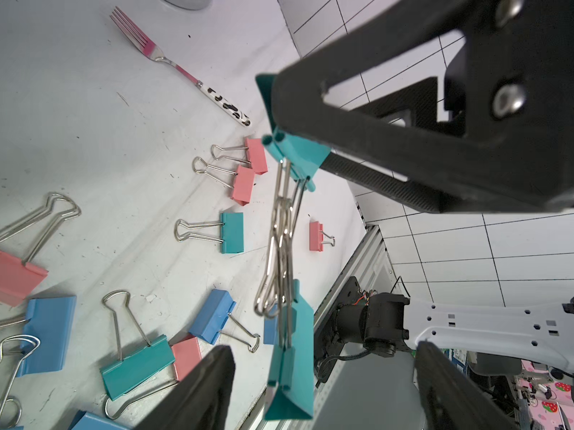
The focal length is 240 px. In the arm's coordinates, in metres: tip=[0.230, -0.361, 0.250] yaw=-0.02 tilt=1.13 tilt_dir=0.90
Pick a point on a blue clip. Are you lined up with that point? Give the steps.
Blue clip: pixel (48, 312)
Going straight down, the gripper lands at: (128, 325)
Error right in the image: about -0.056 m
Error up in the image: about 0.013 m
Image right, in the arm's axes = (cos(yaw), sin(yaw)) = (cos(-0.02), sin(-0.02)) = (1.000, -0.020)
Image up, in the arm's axes = (-sin(yaw), cos(yaw)) = (0.020, 1.000)
Move = error right * image right + error up * image up = -0.056 * (1.000, -0.020) + 0.013 * (0.020, 1.000) = (-0.056, 0.014) m
New position = tip + move = (0.230, -0.361) + (-0.056, 0.014) = (0.174, -0.347) m
Length of the move = sqrt((-0.056)^2 + 0.014^2) = 0.058 m
Lined up (within 0.02 m)? 0.058 >= 0.02, so no
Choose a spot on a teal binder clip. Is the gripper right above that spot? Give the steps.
Teal binder clip: pixel (230, 221)
Going straight down, the gripper lands at: (128, 325)
Error right in the image: about 0.082 m
Error up in the image: about 0.114 m
Image right, in the arm's axes = (cos(yaw), sin(yaw)) = (cos(-0.02), sin(-0.02)) = (1.000, -0.020)
Image up, in the arm's axes = (-sin(yaw), cos(yaw)) = (0.020, 1.000)
Move = error right * image right + error up * image up = 0.082 * (1.000, -0.020) + 0.114 * (0.020, 1.000) = (0.084, 0.112) m
New position = tip + move = (0.230, -0.361) + (0.084, 0.112) = (0.314, -0.249) m
Length of the move = sqrt(0.084^2 + 0.112^2) = 0.140 m
Lined up (within 0.02 m)? 0.140 >= 0.02, so no
